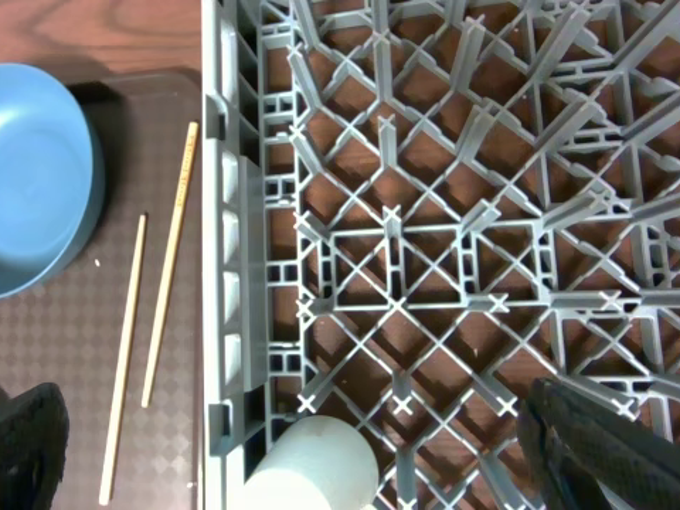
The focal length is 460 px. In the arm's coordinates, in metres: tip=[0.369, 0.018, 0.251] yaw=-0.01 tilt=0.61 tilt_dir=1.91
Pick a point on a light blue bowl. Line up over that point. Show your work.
Light blue bowl: at (2, 169)
Spot straight below the gripper: (366, 346)
Gap right in the picture ≈ -0.339 m
Gap up in the picture ≈ 0.158 m
Picture right, in the arm's axes = (cos(yaw), sin(yaw)) = (cos(-0.01), sin(-0.01)) = (1.000, -0.010)
Picture up, in the arm's axes = (-sin(yaw), cos(yaw)) = (0.010, 1.000)
Move = gap right × picture right + gap up × picture up = -0.339 × (1.000, -0.010) + 0.158 × (0.010, 1.000) = (-0.337, 0.161) m
New position = tip + move = (0.369, 0.018) + (-0.337, 0.161) = (0.032, 0.179) m
Length of the move = √((-0.337)² + 0.161²) = 0.373 m
Lined up already (within 0.02 m)? 0.373 ≥ 0.02, so no
